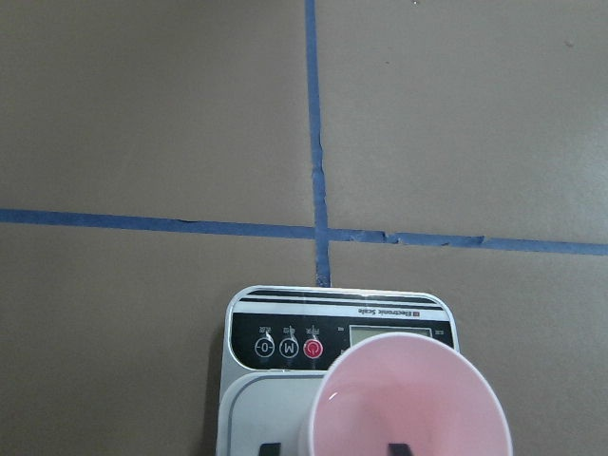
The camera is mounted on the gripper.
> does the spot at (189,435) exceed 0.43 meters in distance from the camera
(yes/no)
no
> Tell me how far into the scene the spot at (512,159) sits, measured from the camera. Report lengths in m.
0.394 meters
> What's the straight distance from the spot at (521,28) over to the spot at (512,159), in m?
0.186 meters
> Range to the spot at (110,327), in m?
0.274 meters
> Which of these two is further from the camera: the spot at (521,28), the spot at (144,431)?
the spot at (521,28)
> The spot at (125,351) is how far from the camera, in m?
0.270 meters
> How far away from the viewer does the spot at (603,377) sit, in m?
0.317 meters
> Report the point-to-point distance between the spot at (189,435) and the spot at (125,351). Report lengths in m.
0.064 meters
